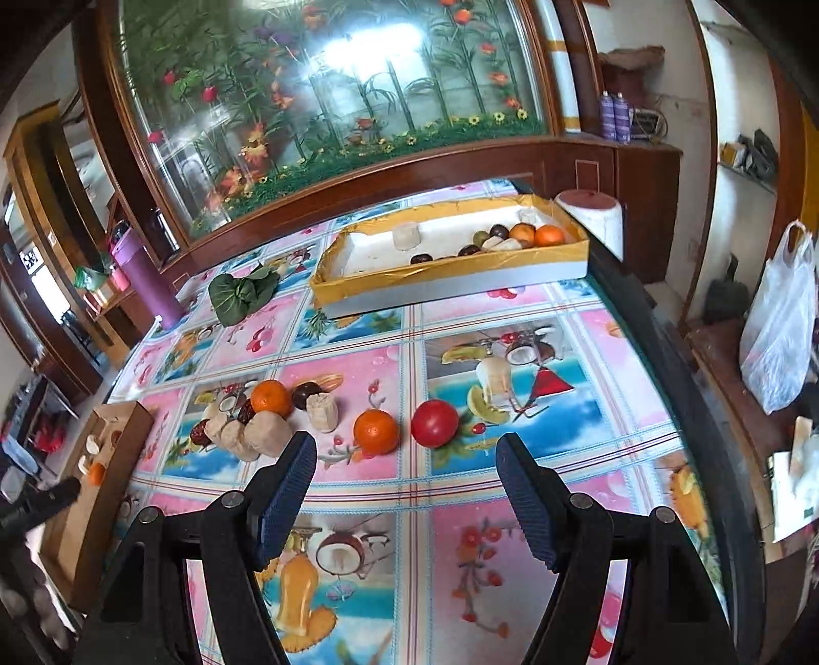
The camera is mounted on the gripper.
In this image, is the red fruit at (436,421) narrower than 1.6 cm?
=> no
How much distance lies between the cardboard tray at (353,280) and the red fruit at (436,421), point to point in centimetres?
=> Measured point to point, the cardboard tray at (353,280) and the red fruit at (436,421) are 16.8 cm apart.
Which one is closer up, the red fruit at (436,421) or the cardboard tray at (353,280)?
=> Between the cardboard tray at (353,280) and the red fruit at (436,421), the nearer to the camera turns out to be the red fruit.
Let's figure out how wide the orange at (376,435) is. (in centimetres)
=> A gripper closing on the orange at (376,435) needs an opening of about 3.0 cm.
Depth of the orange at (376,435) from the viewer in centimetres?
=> Seen from the camera, the orange at (376,435) lies at a depth of 19.6 cm.
